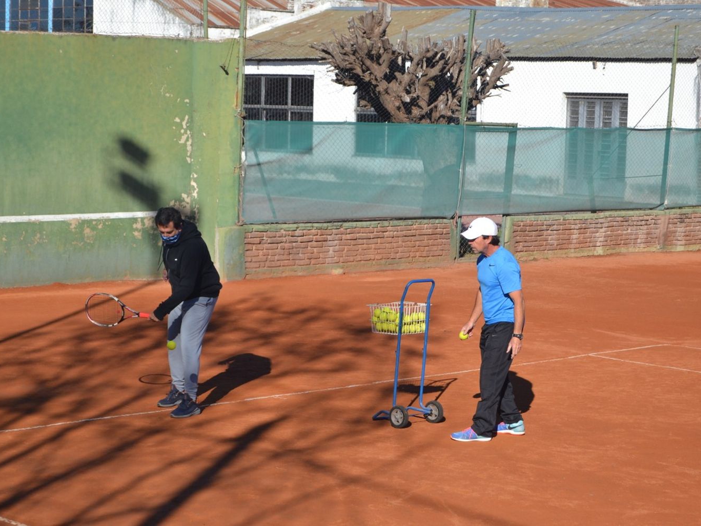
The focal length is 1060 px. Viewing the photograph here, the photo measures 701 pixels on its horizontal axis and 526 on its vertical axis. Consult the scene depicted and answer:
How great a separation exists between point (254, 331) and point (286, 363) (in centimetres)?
165

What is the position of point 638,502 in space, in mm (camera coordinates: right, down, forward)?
(1833, 1523, 6721)

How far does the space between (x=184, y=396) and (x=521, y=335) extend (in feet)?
8.97

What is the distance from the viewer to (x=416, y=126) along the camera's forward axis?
17.5 meters

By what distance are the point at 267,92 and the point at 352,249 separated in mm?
14745

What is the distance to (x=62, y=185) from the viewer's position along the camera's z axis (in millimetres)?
14662

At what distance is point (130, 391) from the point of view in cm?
918

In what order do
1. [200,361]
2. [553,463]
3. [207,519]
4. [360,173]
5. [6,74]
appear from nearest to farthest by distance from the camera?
[207,519], [553,463], [200,361], [6,74], [360,173]

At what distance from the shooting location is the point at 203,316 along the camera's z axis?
27.9 feet

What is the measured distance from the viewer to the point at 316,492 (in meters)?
6.73

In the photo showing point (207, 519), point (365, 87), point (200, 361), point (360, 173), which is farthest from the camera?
point (365, 87)

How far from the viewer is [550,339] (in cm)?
1211

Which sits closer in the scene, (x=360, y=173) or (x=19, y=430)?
(x=19, y=430)

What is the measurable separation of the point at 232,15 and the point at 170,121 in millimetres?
17323

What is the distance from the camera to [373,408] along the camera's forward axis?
8889 millimetres

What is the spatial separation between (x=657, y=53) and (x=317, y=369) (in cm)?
1626

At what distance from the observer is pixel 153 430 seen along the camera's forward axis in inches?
316

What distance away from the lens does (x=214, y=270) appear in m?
8.63

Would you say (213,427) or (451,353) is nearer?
(213,427)

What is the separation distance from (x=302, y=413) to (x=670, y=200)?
1448 cm

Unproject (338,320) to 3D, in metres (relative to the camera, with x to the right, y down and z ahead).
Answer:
(-0.14, 0.70, 12.76)

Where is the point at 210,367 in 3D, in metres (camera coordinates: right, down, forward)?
(-1.35, 1.01, 10.19)

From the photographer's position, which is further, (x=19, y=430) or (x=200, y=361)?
(x=200, y=361)
